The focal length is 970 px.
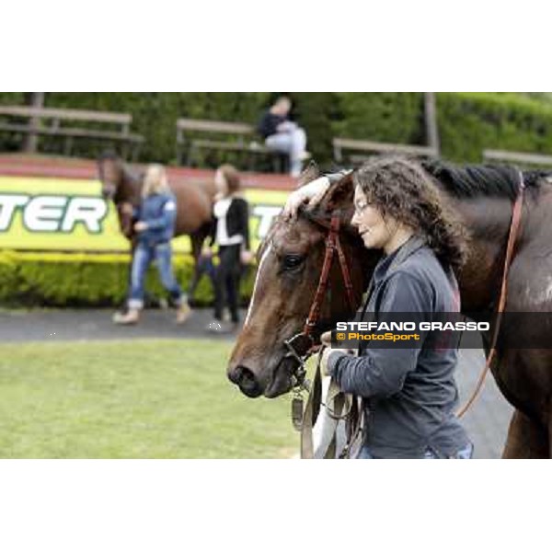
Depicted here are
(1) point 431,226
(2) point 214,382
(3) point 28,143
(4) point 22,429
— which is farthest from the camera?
(3) point 28,143

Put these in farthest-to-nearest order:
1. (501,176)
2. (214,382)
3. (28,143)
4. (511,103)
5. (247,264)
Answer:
(511,103) > (28,143) > (247,264) > (214,382) > (501,176)

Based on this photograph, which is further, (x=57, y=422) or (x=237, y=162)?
(x=237, y=162)

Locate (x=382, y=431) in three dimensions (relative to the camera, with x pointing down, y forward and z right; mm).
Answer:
(479, 3014, 329)

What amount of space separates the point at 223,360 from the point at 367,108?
7577 mm

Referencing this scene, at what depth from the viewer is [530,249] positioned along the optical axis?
362 cm

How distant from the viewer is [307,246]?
3.31 meters

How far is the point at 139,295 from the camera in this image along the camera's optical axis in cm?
1073

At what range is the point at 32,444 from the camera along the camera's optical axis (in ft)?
18.4

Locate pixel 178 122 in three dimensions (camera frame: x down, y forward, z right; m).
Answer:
(-2.11, 13.44, -1.34)

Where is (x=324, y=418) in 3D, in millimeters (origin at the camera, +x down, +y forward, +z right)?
(530, 3633, 180)

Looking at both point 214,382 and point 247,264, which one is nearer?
point 214,382

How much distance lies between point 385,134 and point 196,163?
11.0ft

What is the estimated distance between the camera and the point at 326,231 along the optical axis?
332 centimetres

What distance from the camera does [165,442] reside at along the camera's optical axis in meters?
6.12

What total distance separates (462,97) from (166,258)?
25.2 ft

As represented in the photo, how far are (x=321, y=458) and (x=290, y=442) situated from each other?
272 cm

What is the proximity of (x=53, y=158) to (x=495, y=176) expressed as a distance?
993cm

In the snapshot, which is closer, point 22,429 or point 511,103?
point 22,429

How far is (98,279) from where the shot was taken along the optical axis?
1130cm

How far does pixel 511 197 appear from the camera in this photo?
3680mm

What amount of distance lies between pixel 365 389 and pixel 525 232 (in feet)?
3.68

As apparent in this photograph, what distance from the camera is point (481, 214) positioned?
3.64 metres
